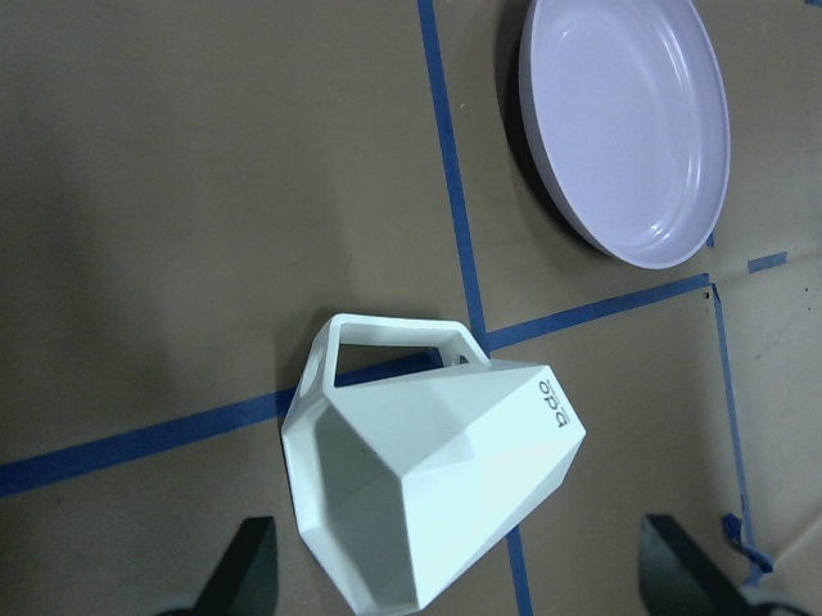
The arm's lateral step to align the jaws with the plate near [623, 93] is one hundred twenty-two millimetres right.
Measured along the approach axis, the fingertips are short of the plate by two hundred forty millimetres.
